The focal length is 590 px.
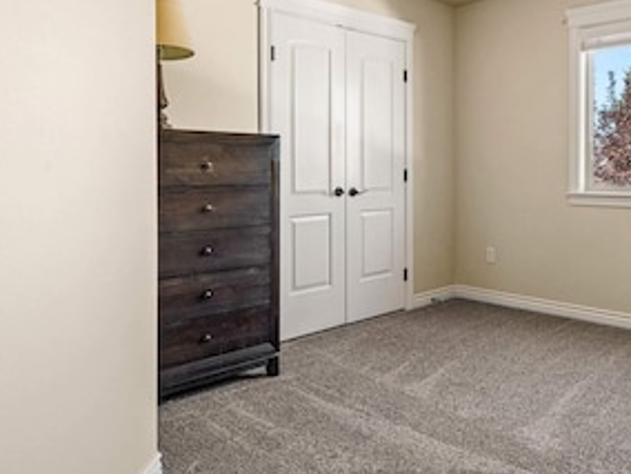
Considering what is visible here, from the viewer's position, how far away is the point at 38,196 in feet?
4.80

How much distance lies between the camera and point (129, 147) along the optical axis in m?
1.96

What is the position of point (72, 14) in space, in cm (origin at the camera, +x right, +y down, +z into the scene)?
(-61, -58, 158)

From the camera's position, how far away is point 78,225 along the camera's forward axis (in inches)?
65.2

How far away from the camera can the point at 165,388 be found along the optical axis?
2845 mm

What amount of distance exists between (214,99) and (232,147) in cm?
61

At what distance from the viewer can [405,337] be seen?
12.5 ft

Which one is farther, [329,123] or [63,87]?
[329,123]

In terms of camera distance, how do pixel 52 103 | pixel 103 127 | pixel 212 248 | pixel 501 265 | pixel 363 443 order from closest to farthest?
pixel 52 103, pixel 103 127, pixel 363 443, pixel 212 248, pixel 501 265

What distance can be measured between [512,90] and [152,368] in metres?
3.37

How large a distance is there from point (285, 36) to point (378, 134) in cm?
101

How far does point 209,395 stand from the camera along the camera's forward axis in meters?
3.02

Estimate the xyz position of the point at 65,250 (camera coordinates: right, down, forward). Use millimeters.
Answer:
(-609, 24, 1591)

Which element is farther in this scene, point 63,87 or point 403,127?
point 403,127

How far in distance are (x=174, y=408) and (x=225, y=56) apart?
1915 mm

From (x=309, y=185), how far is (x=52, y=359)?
8.34 feet

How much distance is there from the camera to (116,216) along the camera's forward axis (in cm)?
188

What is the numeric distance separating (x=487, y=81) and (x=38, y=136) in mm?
3802

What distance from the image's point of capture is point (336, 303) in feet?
13.6

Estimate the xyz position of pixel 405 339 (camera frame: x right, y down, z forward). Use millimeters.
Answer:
(591, 633, 3772)

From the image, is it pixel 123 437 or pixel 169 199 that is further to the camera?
pixel 169 199

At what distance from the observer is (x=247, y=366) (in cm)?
315

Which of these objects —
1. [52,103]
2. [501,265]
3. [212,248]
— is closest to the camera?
[52,103]
